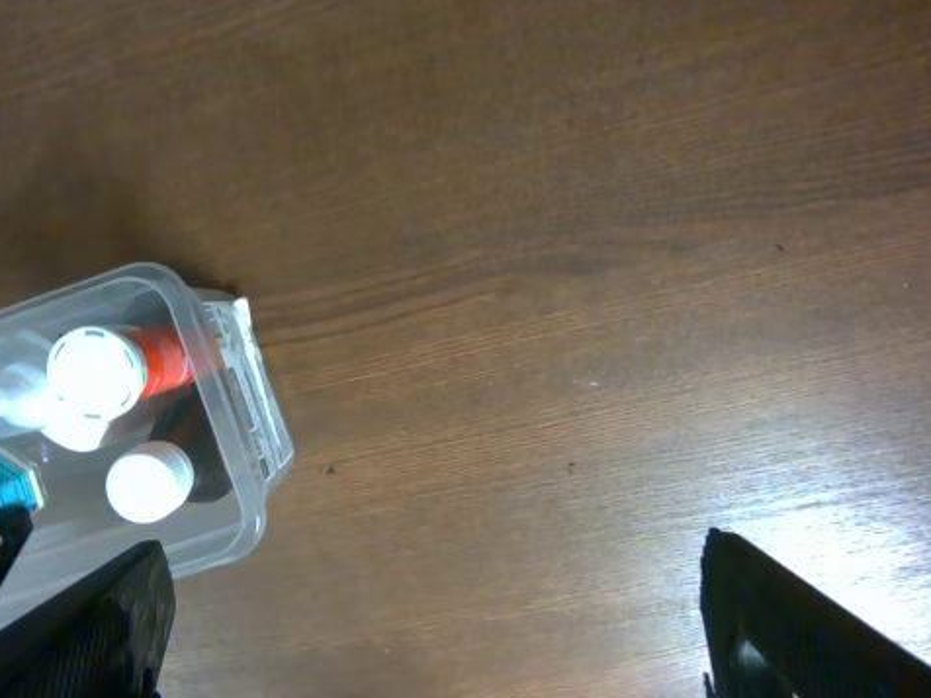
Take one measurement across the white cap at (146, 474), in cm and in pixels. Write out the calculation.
True size ~ 2.9 cm
Edge pixels: (131, 452), (171, 512)
Size in the image = sqrt((171 - 131)**2 + (512 - 452)**2) = 72 px
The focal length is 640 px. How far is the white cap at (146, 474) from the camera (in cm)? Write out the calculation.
Depth = focal length * true size / size in the image = 640 * 2.9 / 72 = 25.8 cm
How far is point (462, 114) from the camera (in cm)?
34.0
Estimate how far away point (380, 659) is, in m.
0.37
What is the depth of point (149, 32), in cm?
35.3
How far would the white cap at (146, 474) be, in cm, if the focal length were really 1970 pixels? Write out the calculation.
Depth = focal length * true size / size in the image = 1970 * 2.9 / 72 = 79.3 cm
